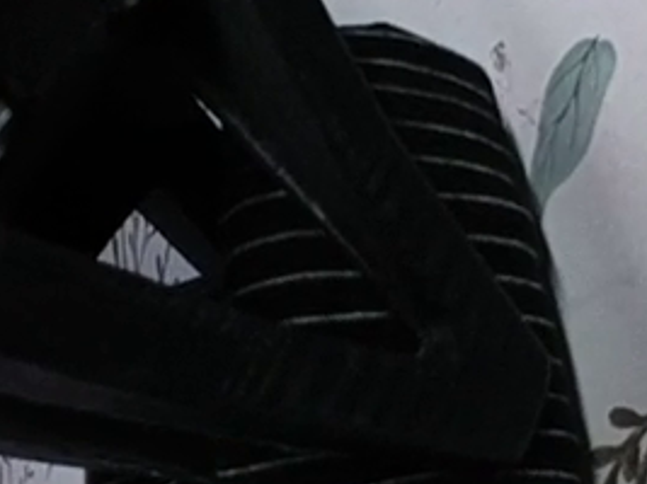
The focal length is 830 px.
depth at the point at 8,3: 70 millimetres.
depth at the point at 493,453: 90 millimetres.
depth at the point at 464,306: 93 millimetres.
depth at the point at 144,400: 72 millimetres.
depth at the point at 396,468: 90 millimetres.
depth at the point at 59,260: 68 millimetres.
